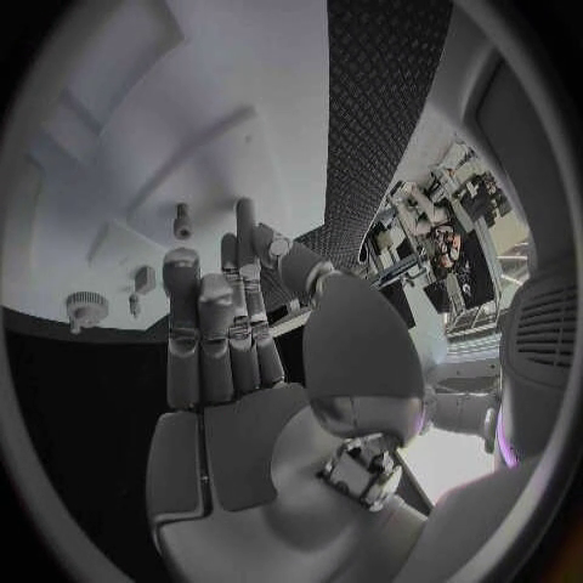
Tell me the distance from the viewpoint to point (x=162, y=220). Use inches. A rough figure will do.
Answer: 4in
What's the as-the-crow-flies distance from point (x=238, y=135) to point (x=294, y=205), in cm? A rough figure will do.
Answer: 10cm
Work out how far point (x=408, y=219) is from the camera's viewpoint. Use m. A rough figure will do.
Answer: 1.82m
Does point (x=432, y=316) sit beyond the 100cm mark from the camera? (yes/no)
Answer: Yes
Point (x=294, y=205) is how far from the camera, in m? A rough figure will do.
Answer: 0.17m
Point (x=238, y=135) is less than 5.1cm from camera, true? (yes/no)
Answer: No
